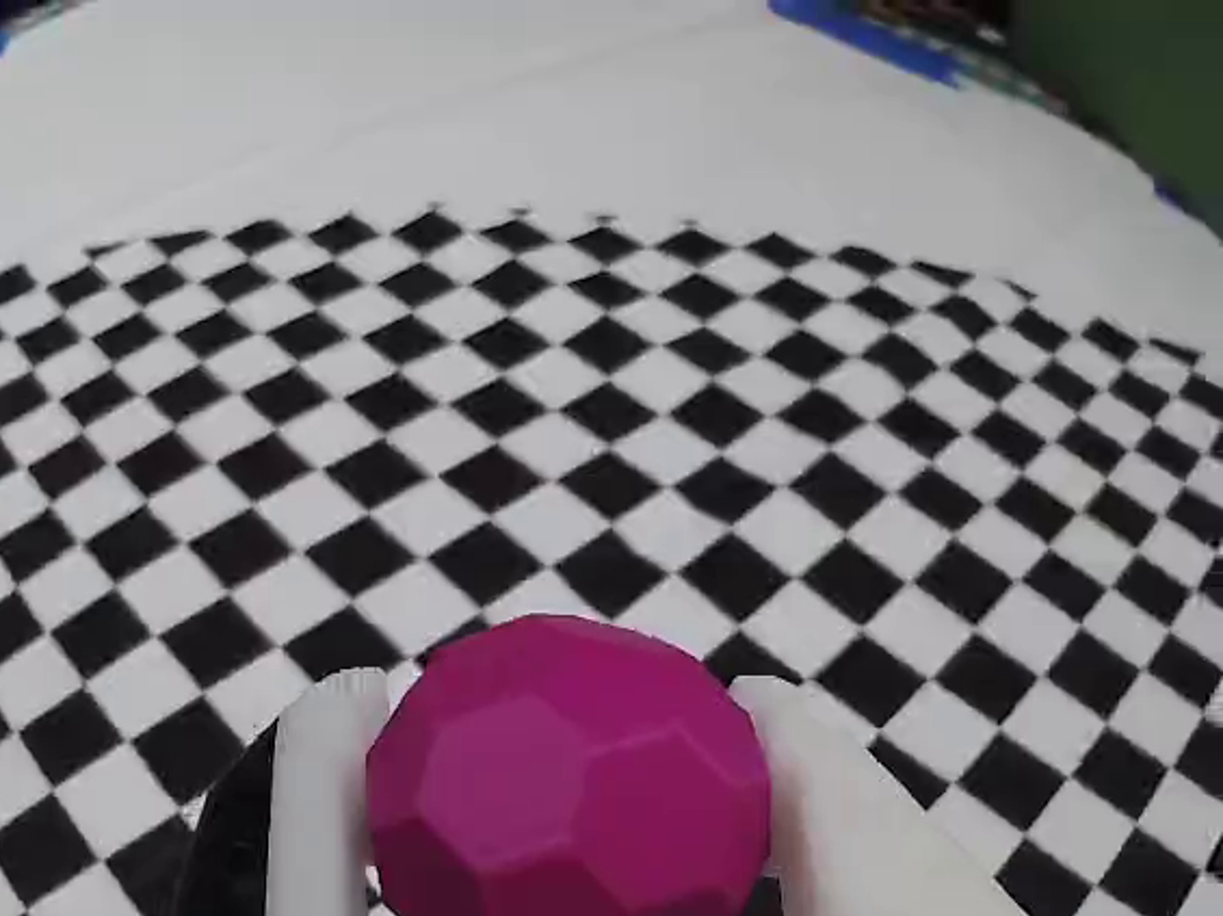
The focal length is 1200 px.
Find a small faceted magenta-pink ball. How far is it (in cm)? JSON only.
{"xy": [570, 780], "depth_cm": 9.2}
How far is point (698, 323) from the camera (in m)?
0.344
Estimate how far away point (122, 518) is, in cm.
26.7
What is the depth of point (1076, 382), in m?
0.345
